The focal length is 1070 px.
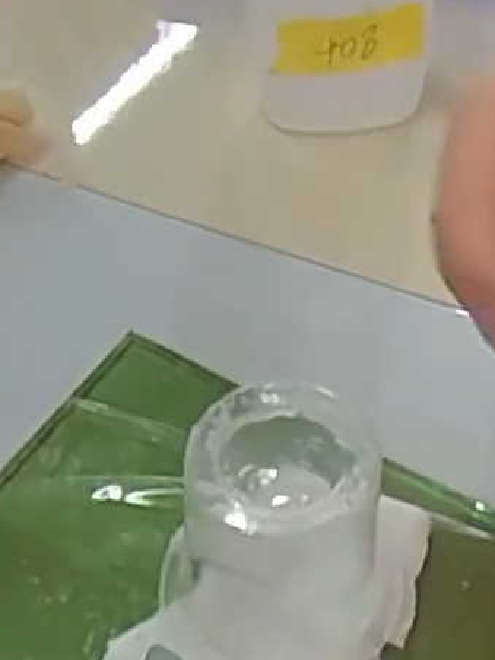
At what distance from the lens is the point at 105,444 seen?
7.86 inches

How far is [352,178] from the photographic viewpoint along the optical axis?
0.264m

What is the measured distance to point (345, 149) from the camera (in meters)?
0.267

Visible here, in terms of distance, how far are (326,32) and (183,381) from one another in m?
0.094

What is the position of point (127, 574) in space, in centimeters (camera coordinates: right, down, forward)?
(-1.9, 4.0, 18.3)

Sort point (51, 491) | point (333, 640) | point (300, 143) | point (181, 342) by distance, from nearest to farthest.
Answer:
point (333, 640), point (51, 491), point (181, 342), point (300, 143)

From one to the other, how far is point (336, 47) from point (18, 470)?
12.4 cm

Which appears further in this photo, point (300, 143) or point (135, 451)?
point (300, 143)

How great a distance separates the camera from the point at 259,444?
15.5cm

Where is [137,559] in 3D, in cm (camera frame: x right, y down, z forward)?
(-1.8, 3.8, 18.4)

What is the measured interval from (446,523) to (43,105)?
160 mm

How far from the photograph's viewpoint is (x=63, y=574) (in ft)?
0.601

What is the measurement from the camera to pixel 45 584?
0.596ft

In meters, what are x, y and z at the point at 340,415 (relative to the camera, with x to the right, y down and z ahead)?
(0.014, 0.013, 0.159)

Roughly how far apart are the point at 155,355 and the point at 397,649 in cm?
7.7

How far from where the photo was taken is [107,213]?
250mm

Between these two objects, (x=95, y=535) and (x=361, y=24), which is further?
(x=361, y=24)

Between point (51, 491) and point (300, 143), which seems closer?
point (51, 491)

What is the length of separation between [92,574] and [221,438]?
43mm

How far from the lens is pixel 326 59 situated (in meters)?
0.255

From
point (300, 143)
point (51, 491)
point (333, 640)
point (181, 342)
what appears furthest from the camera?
point (300, 143)

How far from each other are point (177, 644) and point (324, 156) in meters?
0.139

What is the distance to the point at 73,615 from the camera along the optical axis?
17.8 cm
